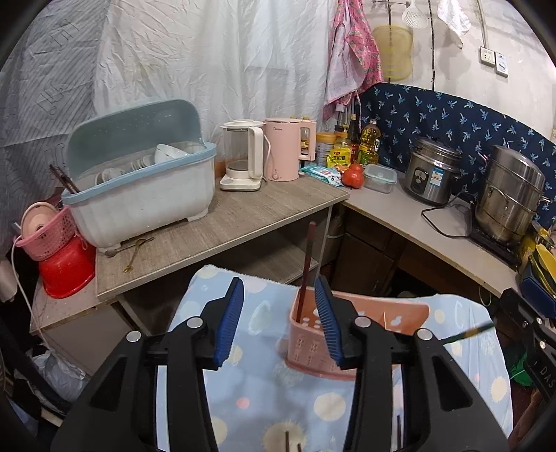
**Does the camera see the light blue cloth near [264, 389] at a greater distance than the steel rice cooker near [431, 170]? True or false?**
False.

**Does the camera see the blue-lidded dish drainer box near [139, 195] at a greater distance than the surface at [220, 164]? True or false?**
False.

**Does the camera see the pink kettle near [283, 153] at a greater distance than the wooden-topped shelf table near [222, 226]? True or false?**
True.

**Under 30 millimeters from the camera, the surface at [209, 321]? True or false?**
False.

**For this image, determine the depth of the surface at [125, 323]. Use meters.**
0.43 meters.

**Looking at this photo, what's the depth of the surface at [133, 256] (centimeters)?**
41 centimeters.

